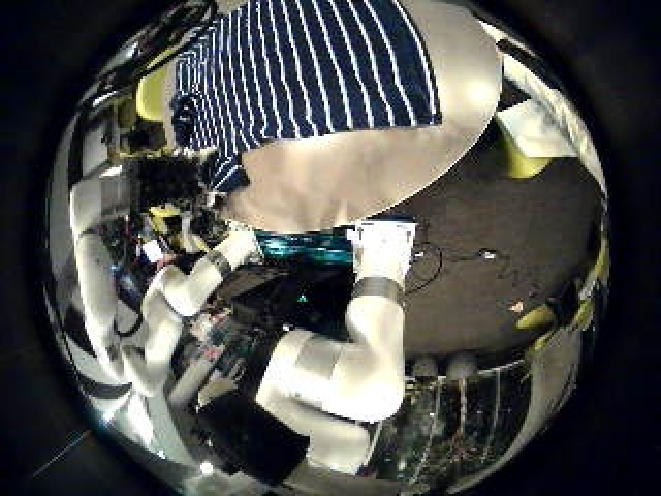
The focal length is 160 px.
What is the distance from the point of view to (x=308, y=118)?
0.20 meters

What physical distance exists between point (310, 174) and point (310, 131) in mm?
73

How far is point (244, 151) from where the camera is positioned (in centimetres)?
26.8

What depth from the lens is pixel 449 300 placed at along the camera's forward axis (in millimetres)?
1183

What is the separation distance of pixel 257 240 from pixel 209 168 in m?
0.27

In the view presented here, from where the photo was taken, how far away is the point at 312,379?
0.445 ft

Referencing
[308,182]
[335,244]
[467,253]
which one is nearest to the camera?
[308,182]

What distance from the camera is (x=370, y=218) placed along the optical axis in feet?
1.07

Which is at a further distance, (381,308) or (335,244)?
(335,244)

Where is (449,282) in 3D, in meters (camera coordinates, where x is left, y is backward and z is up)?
(-1.059, -1.086, -0.323)

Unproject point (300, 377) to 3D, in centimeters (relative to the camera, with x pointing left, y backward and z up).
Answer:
(2.8, -13.8, -14.8)

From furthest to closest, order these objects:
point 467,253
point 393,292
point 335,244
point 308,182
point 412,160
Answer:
1. point 467,253
2. point 335,244
3. point 308,182
4. point 393,292
5. point 412,160

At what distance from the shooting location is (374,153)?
0.20 meters

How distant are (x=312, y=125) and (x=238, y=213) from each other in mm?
299

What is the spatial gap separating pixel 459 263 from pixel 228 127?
1.50 metres

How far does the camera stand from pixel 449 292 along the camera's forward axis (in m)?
1.14

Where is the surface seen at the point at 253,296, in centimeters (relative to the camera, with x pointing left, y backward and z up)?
(22.3, -44.0, -16.1)

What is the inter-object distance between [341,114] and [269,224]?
0.909ft

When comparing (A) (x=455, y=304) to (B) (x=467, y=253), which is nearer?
(B) (x=467, y=253)

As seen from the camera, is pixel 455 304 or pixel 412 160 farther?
pixel 455 304

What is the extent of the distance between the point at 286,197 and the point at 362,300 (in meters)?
0.24

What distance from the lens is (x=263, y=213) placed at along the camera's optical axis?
1.151ft

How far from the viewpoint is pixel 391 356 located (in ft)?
0.48
